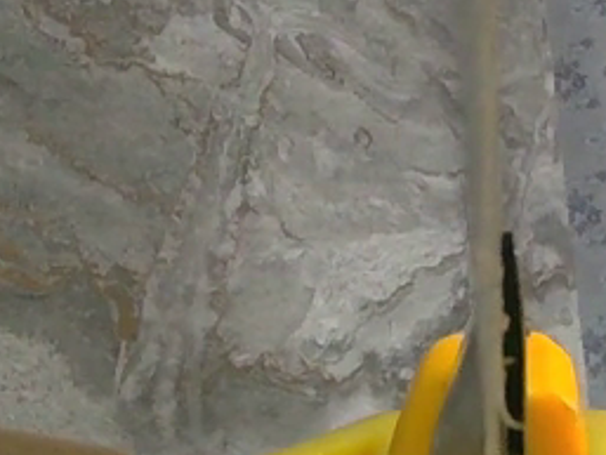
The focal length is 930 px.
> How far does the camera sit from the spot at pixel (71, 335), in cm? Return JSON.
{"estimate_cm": 38.1}
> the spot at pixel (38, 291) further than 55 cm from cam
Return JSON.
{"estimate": false}
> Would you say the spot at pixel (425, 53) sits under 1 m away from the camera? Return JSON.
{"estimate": true}
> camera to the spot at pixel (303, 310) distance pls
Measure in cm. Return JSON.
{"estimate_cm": 47.0}
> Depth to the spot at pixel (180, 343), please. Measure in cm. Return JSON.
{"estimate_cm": 41.7}
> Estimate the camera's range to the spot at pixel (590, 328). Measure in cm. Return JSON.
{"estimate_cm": 75.4}
